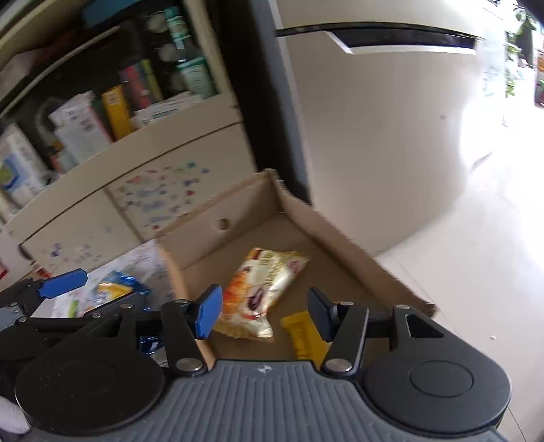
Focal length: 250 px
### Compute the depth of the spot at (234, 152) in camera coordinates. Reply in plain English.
Depth: 43.7 centimetres.

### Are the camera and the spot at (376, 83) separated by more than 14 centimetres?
yes

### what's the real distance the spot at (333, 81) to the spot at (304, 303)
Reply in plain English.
Roughly 30.5 centimetres in a straight line.

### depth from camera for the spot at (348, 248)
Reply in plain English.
About 27.4 centimetres from the camera.

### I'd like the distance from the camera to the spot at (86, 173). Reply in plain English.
Estimated at 34.9 centimetres.

